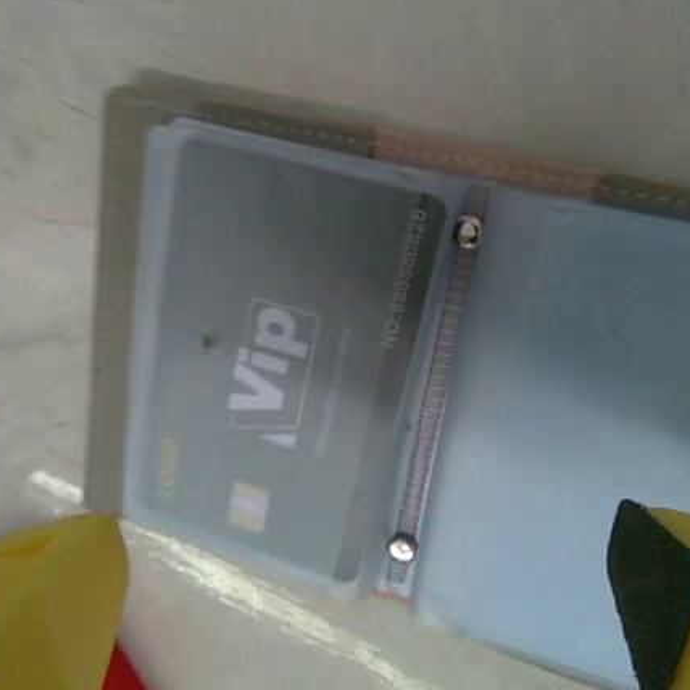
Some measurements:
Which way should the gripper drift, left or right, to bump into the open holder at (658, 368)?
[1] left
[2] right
[2]
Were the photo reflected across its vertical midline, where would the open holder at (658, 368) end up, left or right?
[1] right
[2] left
[2]
